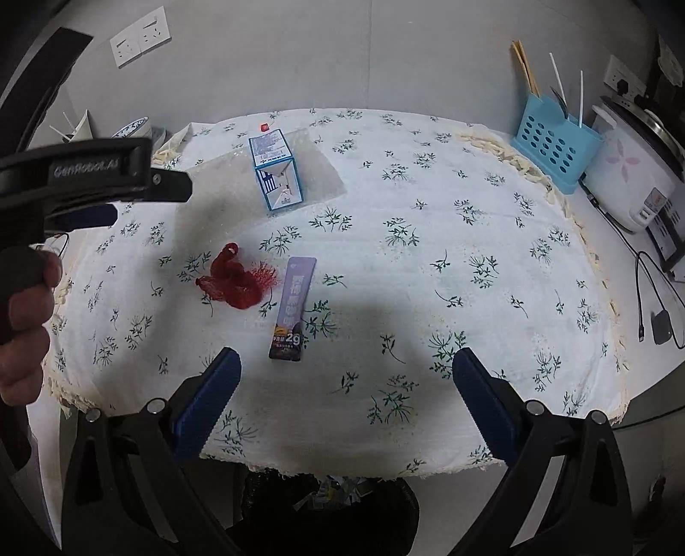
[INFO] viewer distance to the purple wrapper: 22.9 centimeters.
